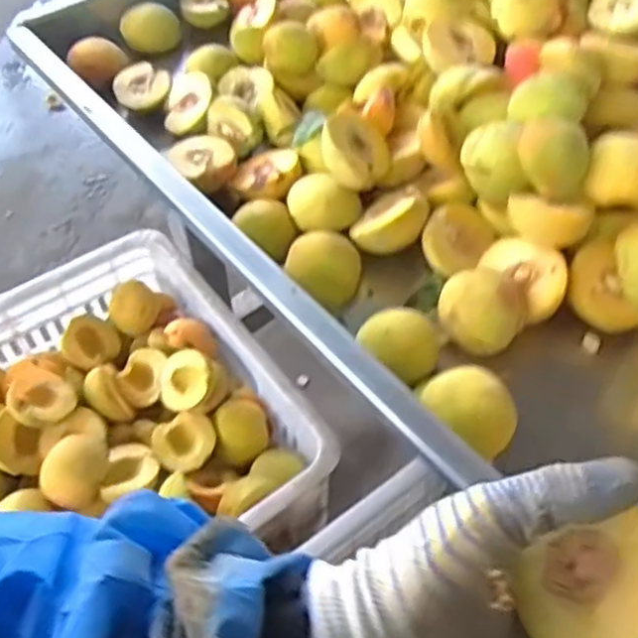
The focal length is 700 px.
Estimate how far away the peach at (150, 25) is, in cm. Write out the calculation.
Opposite edges: (118, 28), (182, 28)
Real size ≈ 7.0 cm
Apparent size = 182 - 118 = 64 px
Distance = focal length · real size / apparent size = 700 · 7.0 / 64 = 76.6 cm
